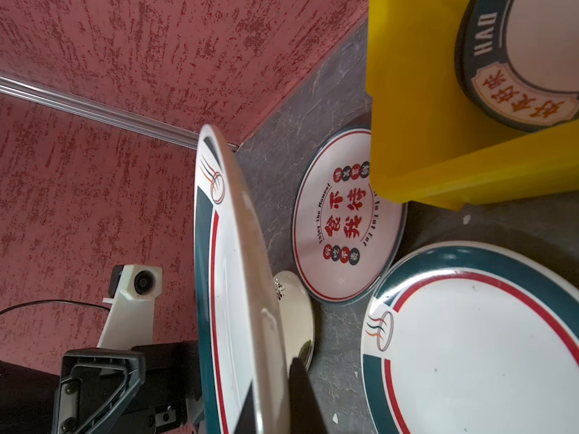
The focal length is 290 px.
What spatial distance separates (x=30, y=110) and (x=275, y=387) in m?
0.904

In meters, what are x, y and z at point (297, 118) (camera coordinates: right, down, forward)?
(0.013, -0.172, 0.528)

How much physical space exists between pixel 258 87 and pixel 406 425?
587 mm

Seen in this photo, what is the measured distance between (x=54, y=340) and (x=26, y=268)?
167 millimetres

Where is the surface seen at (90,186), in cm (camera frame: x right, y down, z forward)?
(-51.0, -7.3, 69.9)

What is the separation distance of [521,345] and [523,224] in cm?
7.4

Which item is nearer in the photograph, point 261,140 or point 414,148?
point 414,148

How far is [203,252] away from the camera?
0.203 m

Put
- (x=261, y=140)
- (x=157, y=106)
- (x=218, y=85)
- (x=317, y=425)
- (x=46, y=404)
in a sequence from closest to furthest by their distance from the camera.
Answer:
(x=317, y=425), (x=46, y=404), (x=218, y=85), (x=261, y=140), (x=157, y=106)

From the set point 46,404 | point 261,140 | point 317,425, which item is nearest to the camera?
point 317,425

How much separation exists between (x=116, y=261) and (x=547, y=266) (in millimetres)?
802

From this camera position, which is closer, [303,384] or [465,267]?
[303,384]

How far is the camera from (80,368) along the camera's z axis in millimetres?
194

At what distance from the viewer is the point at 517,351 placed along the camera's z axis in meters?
0.189

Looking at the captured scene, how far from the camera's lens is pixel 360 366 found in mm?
303

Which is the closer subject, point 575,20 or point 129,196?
point 575,20

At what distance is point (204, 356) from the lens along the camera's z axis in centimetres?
20.7

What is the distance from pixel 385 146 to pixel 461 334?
14.4 centimetres

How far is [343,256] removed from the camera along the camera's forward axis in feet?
1.137

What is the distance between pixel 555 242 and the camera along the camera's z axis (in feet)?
0.614

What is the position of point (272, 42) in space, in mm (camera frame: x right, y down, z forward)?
(-31, -283, 489)

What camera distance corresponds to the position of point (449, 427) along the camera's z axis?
0.216 metres

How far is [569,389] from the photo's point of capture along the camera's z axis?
6.52 inches
